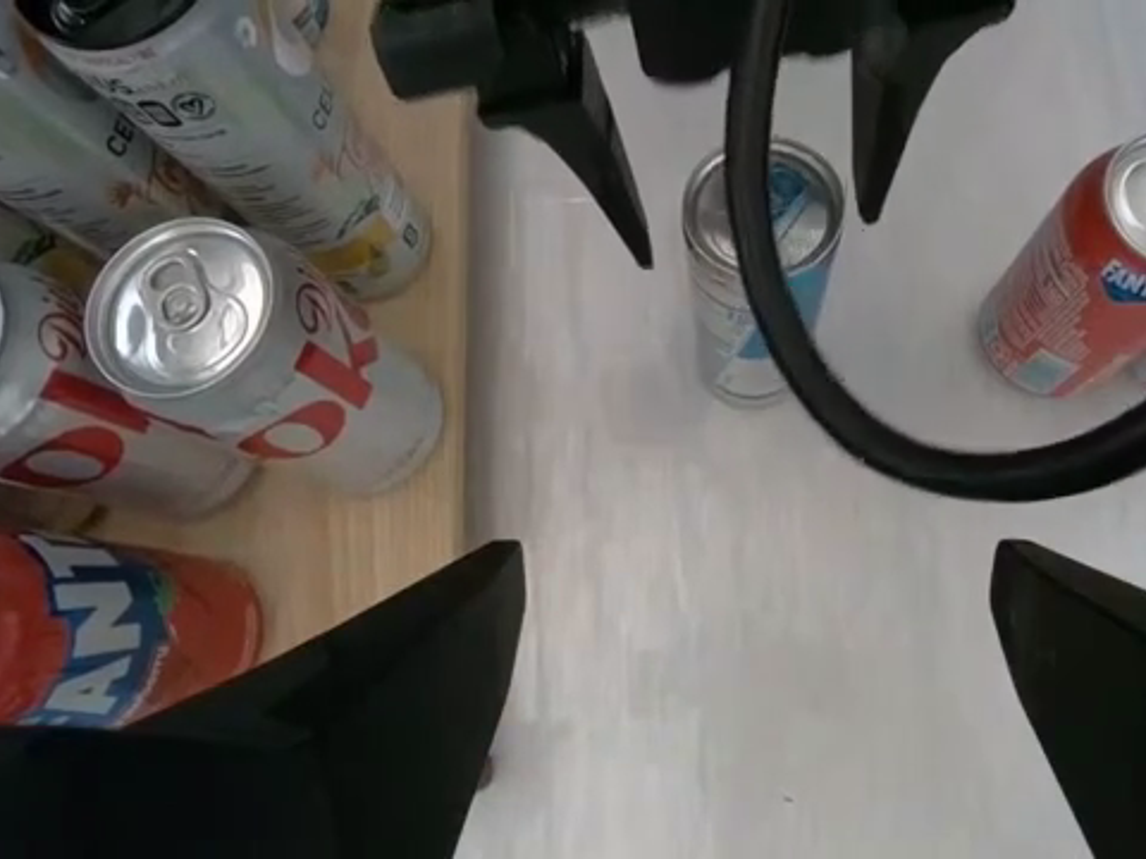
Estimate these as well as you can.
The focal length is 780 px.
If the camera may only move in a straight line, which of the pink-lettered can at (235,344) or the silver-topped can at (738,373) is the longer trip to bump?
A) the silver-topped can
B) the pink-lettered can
A

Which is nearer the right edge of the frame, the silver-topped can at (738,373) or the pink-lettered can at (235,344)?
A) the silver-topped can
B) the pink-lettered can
A

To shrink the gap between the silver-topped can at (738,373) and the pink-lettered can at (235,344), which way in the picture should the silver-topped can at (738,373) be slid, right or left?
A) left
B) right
A

